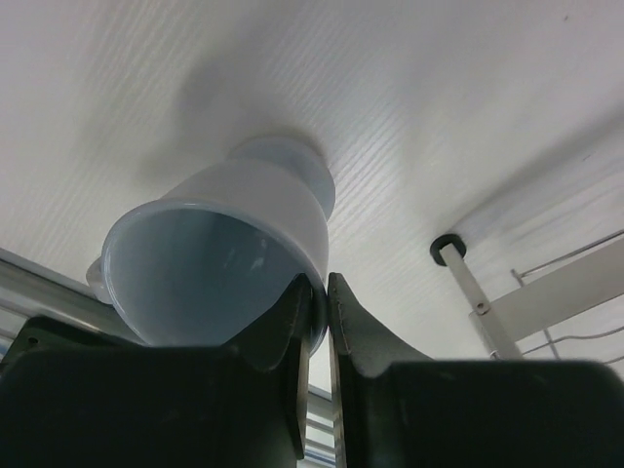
1. Work out how far the spot at <450, 233> is from the spot at <274, 201>. (in mm)
158mm
2. Work out how far the spot at <524, 184> is from the spot at <58, 250>. (in mm)
294mm
3. Work out how far the spot at <289, 74> is from the spot at <355, 271>. (in mm)
137mm
4. depth of the spot at <158, 108>
(in mm)
192mm
5. quick check: the spot at <274, 201> or the spot at <450, 233> closer to cam?
the spot at <274, 201>
6. quick q: the spot at <58, 250> farther from cam than the spot at <289, 74>? Yes or no?
yes
7. What's the camera depth reading for the spot at <524, 184> (mm)?
236mm
